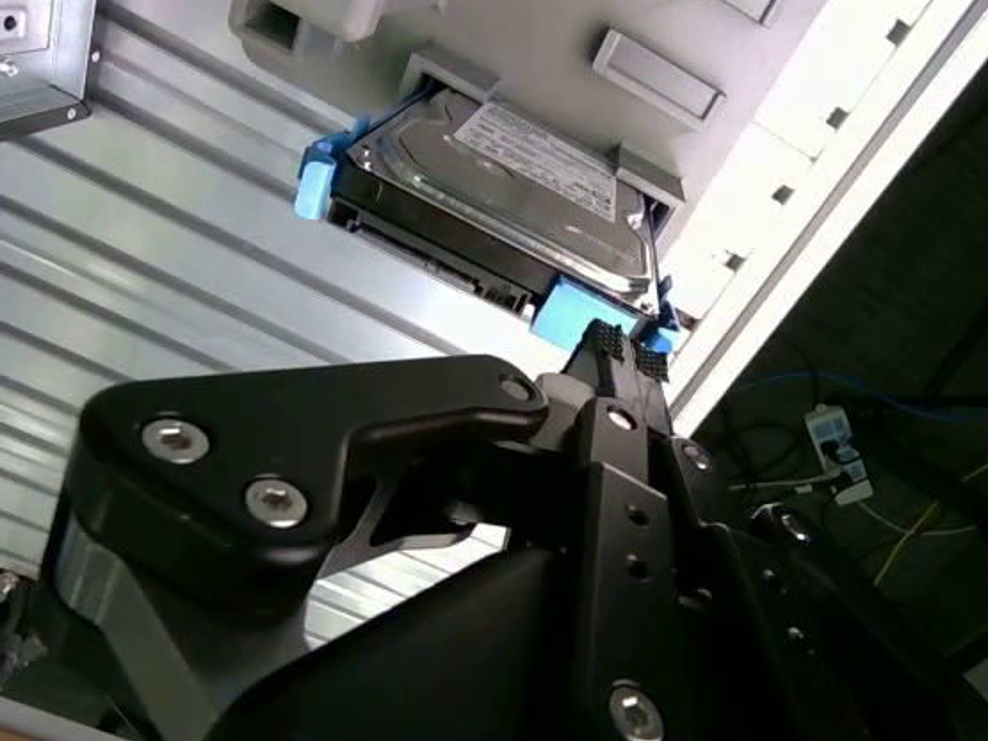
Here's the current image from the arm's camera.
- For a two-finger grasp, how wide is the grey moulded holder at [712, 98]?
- Roughly 1.8 cm.
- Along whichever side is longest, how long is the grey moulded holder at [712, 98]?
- Roughly 5.5 cm.
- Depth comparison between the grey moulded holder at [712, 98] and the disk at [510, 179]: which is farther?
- My answer is the grey moulded holder.
